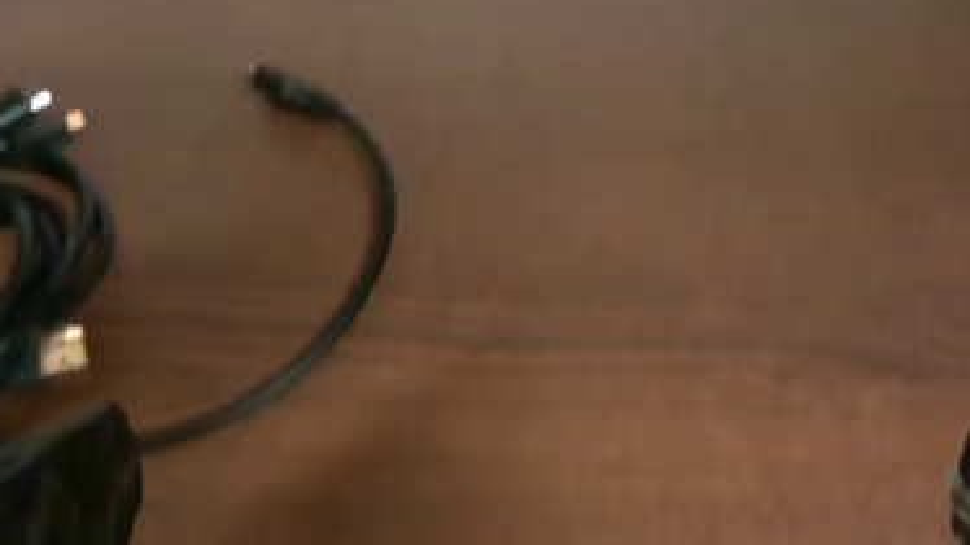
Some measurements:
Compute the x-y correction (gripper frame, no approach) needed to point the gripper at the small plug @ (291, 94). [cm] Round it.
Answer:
12 cm to the left, 6 cm down
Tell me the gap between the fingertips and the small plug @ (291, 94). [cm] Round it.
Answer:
31 cm
